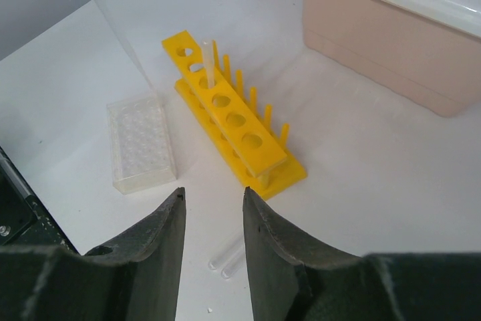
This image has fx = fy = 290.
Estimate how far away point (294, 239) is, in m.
0.084
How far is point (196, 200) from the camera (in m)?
0.372
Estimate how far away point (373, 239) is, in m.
0.325
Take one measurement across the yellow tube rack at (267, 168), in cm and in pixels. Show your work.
Physical size ≈ 24.7 cm
Edges: (180, 32), (287, 187)
Size in the image = √((287 − 180)² + (187 − 32)²) = 188 px
